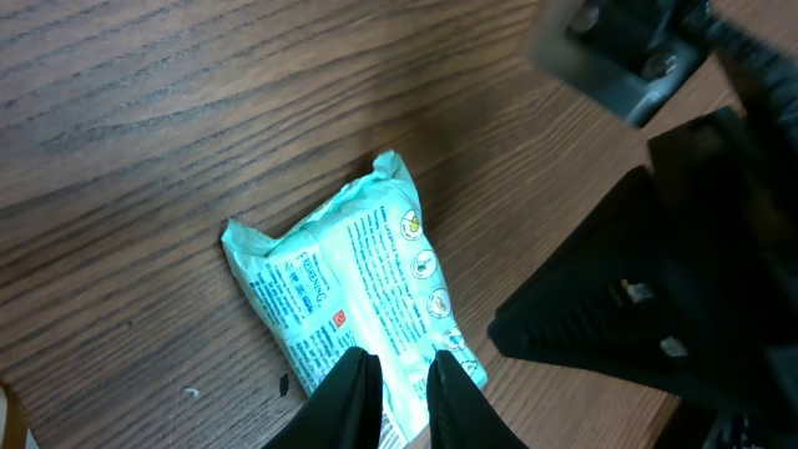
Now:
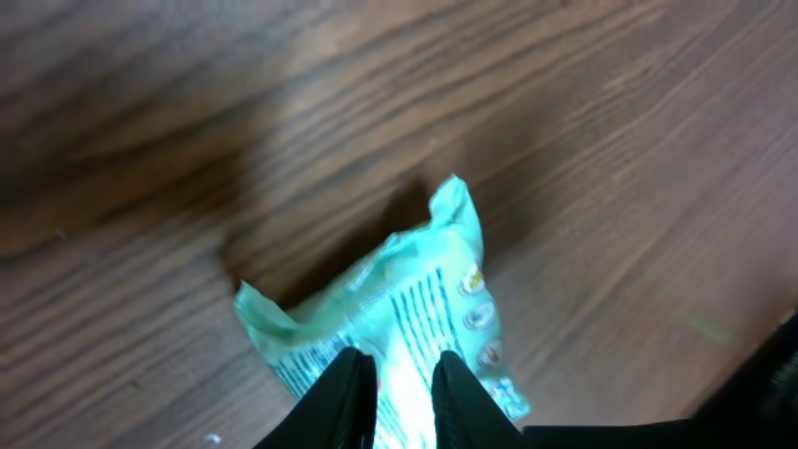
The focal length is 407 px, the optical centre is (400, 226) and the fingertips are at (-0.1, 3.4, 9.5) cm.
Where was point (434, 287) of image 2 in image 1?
[381, 224]
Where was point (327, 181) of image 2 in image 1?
[295, 161]
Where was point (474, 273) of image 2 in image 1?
[412, 218]
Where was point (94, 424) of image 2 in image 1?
[90, 359]
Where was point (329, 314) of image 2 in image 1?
[299, 235]
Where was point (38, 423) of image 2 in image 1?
[43, 350]
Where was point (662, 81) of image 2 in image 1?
[547, 111]
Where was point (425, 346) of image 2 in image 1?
[379, 286]
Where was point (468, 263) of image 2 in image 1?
[406, 209]
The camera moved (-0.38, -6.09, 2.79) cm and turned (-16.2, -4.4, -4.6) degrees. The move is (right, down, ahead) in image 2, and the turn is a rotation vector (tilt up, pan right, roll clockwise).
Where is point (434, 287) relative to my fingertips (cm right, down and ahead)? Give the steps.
In image 1: (381, 224)
Lens distortion: small
With the camera's turn undone = (381, 224) rotated by (16.2, 4.4, 4.6) degrees = (417, 105)
Parallax in y = 105 - 287 = -182 px
Pixels from centre = 105 - 226 = -121 px
Depth = (focal length * move down - pixels from centre * move ahead) / parallax = (407 * (-6.09) - (-121) * 2.79) / (-182) = (-2478.63 - (-337.59)) / (-182) = -2141.04 / (-182) = 11.8 cm
Right of the camera = (x - centre x) * depth / focal length = (434 - 400) * 11.8 / 407 = 1.0 cm
Down from the camera = (y - centre y) * depth / focal length = (287 - 226) * 11.8 / 407 = 1.8 cm
From the fingertips = (right, down, depth) - fingertips = (1.0, 1.8, 11.8) - (-0.1, 3.4, 9.5) = (1.1, -1.6, 2.3) cm
Would closing now pinch that exact spot? no
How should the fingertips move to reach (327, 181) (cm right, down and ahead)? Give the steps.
In image 1: (295, 161)
Lens distortion: small
With the camera's turn undone = (295, 161) rotated by (16.2, 4.4, 4.6) degrees = (331, 28)
Parallax in y = 28 - 181 = -153 px
Pixels from centre = 28 - 226 = -198 px
Depth = (focal length * move down - pixels from centre * move ahead) / parallax = (407 * (-6.09) - (-198) * 2.79) / (-153) = (-2478.63 - (-552.42)) / (-153) = -1926.21 / (-153) = 12.6 cm
Right of the camera = (x - centre x) * depth / focal length = (327 - 400) * 12.6 / 407 = -2.3 cm
Down from the camera = (y - centre y) * depth / focal length = (181 - 226) * 12.6 / 407 = -1.4 cm
From the fingertips = (right, down, depth) - fingertips = (-2.3, -1.4, 12.6) - (-0.1, 3.4, 9.5) = (-2.2, -4.8, 3.1) cm
Would closing now pinch that exact spot? no
